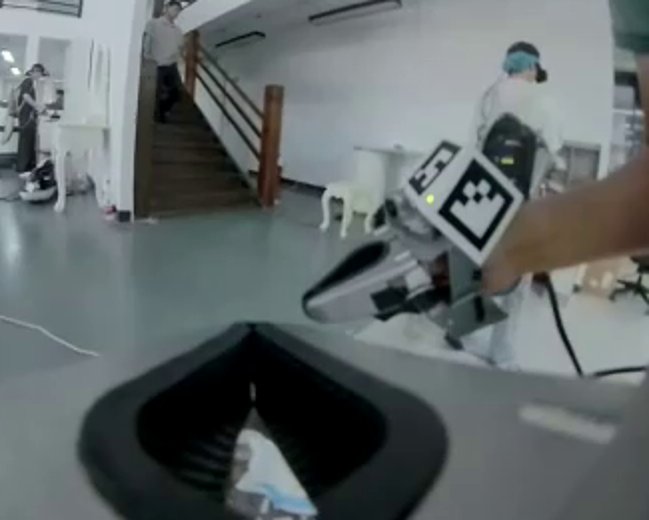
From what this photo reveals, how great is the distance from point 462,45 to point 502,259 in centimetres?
350.1

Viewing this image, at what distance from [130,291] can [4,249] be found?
953mm

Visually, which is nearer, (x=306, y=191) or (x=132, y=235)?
(x=132, y=235)

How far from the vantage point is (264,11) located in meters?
2.981

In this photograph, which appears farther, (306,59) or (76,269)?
(306,59)

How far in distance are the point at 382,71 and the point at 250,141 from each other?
1820mm

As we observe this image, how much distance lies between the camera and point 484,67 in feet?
8.638

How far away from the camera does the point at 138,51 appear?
5.126 ft

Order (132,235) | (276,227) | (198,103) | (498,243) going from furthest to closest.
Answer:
1. (198,103)
2. (276,227)
3. (132,235)
4. (498,243)

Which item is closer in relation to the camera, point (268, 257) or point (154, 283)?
point (154, 283)

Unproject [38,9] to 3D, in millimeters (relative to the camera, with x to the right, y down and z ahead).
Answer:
(-4463, -3882, 2248)

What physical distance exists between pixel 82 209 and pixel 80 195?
1.765ft

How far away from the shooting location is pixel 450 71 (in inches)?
111.34

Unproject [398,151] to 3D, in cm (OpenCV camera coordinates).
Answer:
(81.0, -109.6, 308.5)

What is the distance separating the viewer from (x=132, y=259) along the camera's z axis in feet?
5.045

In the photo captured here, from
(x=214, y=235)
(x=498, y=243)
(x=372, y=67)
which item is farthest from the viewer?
(x=372, y=67)

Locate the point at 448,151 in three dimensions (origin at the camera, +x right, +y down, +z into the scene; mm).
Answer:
(104, -82, 237)

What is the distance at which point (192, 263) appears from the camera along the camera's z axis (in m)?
1.695

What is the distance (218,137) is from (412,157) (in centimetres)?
237.3

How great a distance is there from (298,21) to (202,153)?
2.460m

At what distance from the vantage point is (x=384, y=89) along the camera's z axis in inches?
128.70

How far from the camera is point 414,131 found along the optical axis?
10.675ft

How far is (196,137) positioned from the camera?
10.299ft
